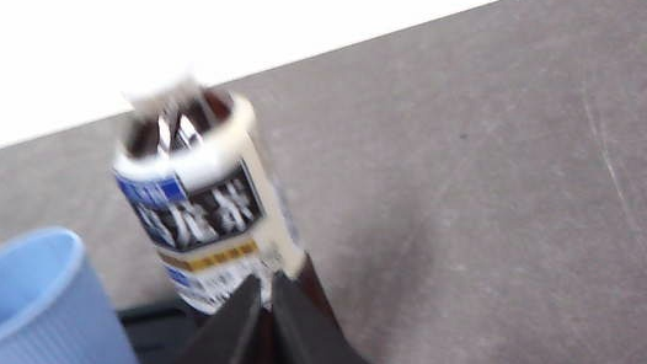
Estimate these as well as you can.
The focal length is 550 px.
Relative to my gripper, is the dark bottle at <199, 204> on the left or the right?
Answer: left
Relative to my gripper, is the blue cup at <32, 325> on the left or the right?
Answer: left
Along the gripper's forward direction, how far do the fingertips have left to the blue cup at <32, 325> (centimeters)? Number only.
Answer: 11.0
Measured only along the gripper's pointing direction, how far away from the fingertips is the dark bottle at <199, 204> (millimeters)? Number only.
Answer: 83
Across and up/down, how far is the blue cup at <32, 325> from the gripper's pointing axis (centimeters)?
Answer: 10.8 left and 9.5 down
